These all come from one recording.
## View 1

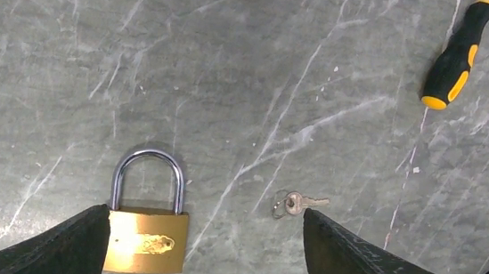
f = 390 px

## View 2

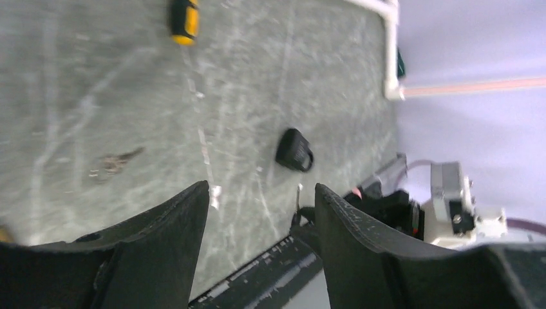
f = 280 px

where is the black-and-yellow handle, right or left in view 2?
left

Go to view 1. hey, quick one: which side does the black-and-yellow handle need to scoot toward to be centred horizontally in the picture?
left

